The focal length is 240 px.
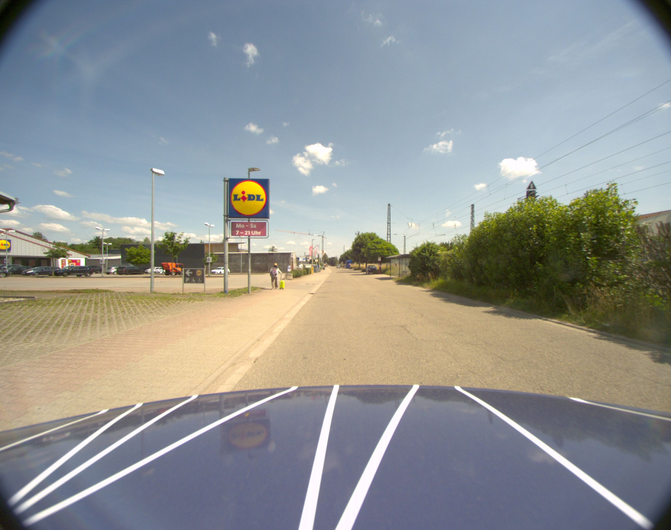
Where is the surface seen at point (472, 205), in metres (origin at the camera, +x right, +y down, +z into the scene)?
(25.42, -11.72, 44.20)

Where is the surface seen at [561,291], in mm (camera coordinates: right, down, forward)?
(6261, 658, 6567)

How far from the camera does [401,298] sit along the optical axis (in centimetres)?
1144

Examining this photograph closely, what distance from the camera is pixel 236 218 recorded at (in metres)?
11.4

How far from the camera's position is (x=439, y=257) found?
15501mm

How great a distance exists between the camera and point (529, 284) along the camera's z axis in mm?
8163

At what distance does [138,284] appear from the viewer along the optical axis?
66.3 feet

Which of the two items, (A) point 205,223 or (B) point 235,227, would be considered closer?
(B) point 235,227

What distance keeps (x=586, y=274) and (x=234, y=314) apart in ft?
33.0

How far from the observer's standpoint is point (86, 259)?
56811mm

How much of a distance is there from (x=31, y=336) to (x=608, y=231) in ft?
44.8

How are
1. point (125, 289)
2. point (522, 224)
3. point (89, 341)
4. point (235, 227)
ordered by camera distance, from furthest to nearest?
1. point (125, 289)
2. point (235, 227)
3. point (522, 224)
4. point (89, 341)

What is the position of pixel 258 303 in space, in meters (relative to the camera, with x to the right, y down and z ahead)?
(-3.36, 1.54, 10.12)

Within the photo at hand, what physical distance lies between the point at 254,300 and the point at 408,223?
3859 centimetres

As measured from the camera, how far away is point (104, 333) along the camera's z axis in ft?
17.9

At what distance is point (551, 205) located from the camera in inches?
313

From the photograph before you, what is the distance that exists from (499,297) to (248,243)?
11.2m

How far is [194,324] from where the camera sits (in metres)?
6.40

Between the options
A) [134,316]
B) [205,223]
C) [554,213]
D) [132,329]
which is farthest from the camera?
[205,223]

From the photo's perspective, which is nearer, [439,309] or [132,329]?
[132,329]

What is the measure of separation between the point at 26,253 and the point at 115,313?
63.1 m

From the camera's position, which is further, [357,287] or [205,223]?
[205,223]

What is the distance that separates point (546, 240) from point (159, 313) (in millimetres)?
12731
